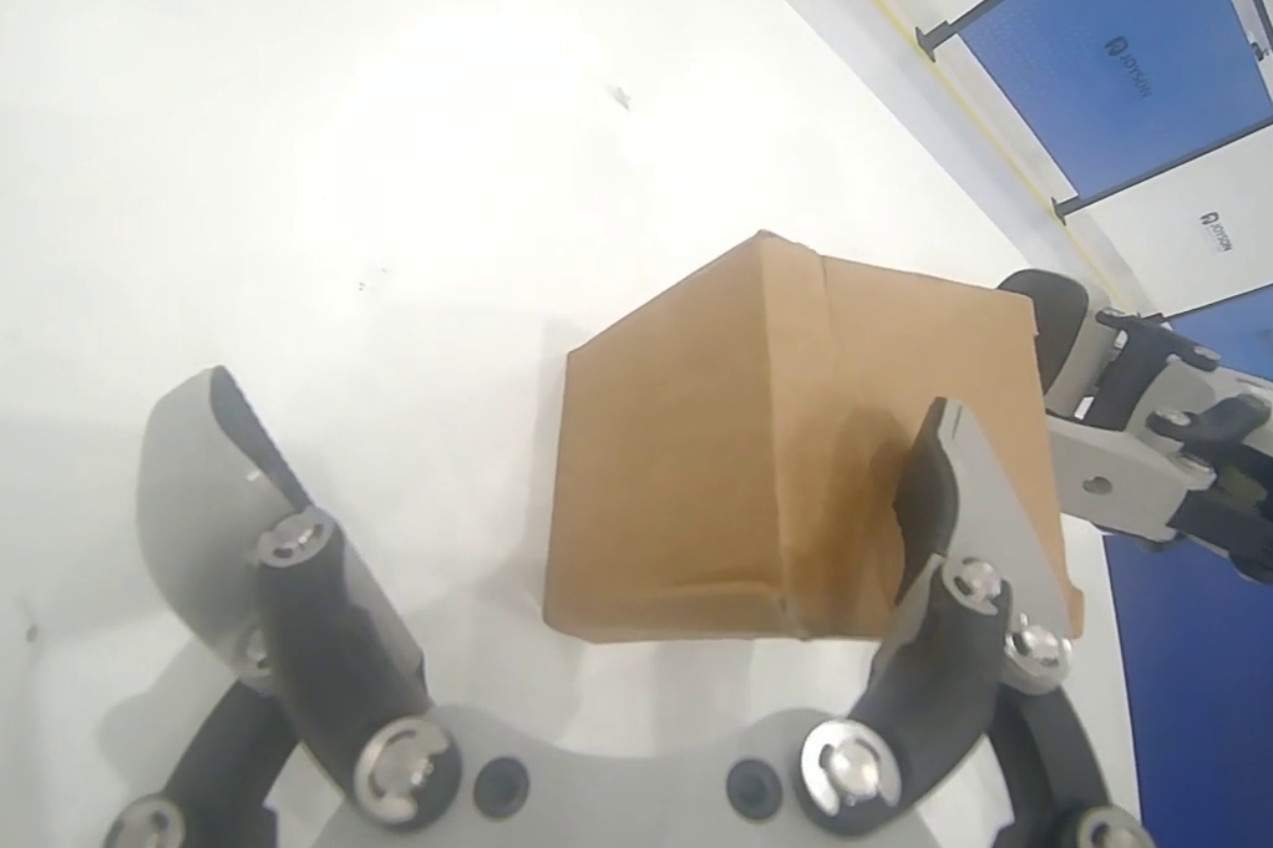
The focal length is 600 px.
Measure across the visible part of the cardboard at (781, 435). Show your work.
Real size: about 12.2 cm
Edge pixels: (559, 438), (1046, 433)
Size in the image = sqrt((1046 - 559)^2 + (438 - 433)^2) = 487 px
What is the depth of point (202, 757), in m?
0.073
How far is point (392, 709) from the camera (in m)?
0.067
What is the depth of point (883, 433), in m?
0.120
